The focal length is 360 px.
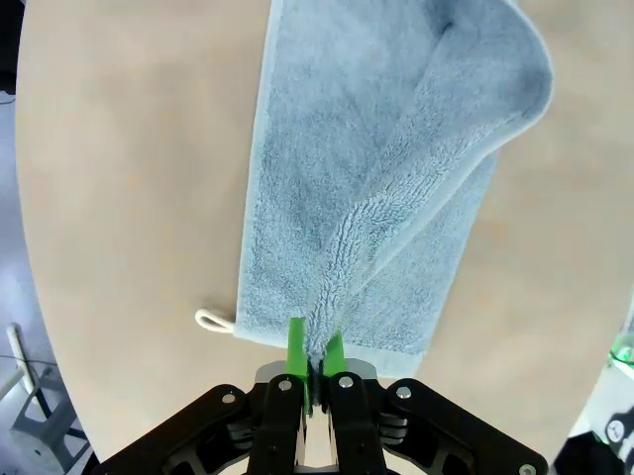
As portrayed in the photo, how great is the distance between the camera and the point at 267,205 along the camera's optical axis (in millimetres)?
241

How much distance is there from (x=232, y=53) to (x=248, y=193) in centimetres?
9.6

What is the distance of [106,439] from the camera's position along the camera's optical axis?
0.317 m

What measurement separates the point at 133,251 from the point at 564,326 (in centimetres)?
38.2

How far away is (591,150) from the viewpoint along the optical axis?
9.01 inches

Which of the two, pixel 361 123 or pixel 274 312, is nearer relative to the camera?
pixel 361 123

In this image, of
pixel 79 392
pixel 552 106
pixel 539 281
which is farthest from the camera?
pixel 79 392

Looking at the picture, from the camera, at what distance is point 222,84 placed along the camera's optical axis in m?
0.216

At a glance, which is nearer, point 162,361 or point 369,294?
point 369,294

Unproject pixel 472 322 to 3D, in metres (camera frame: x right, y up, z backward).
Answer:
(0.129, -0.064, -0.272)

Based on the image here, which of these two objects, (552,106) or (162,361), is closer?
(552,106)

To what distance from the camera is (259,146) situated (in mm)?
229

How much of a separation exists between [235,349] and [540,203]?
0.269m

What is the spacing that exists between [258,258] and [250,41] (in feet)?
0.494

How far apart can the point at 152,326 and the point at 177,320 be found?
26 millimetres

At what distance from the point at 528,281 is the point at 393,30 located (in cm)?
22.1

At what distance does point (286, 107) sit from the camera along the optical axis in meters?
0.221

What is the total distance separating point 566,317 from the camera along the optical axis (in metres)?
0.275

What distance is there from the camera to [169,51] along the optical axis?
0.208 m

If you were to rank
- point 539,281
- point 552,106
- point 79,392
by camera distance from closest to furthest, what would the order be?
point 552,106, point 539,281, point 79,392

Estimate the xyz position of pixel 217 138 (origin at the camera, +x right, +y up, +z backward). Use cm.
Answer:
(-6.5, 7.1, -22.7)

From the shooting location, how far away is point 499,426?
314 millimetres

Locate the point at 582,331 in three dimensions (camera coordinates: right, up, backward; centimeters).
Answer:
(26.8, -8.6, -28.1)
